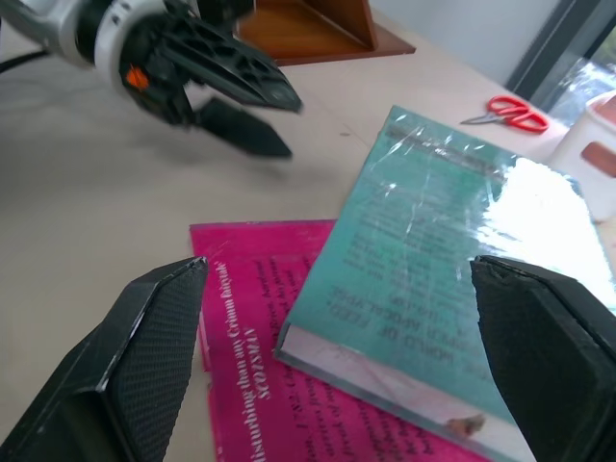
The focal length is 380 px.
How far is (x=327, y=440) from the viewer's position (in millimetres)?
148

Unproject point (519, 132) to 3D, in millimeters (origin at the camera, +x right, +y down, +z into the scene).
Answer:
(268, -122, 465)

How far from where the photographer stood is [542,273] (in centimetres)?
7.6

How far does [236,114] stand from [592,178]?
1.105 feet

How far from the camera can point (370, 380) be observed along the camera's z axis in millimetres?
152

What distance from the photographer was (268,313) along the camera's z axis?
180 mm

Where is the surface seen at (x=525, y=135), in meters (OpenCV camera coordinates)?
(0.275, -0.118, 0.465)

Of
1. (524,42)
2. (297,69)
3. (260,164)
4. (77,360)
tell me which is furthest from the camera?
(524,42)

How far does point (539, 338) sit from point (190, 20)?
0.708 ft

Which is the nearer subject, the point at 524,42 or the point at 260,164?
the point at 260,164

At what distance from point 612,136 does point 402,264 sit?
296 millimetres

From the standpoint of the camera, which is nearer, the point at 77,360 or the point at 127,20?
the point at 77,360

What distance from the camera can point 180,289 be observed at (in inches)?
3.29

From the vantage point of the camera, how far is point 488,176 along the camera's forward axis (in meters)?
0.232

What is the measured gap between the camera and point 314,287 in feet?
0.520

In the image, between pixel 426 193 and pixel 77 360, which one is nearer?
pixel 77 360

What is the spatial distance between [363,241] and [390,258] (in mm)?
15

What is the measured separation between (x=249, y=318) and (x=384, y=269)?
0.066 metres

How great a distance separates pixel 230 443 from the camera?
0.467 ft

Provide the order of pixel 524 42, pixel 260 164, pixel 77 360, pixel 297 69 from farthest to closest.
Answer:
pixel 524 42
pixel 297 69
pixel 260 164
pixel 77 360

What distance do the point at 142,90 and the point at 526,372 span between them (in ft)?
0.716

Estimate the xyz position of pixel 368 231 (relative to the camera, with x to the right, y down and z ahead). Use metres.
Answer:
(0.032, 0.000, 0.184)

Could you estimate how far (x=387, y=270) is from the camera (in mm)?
170
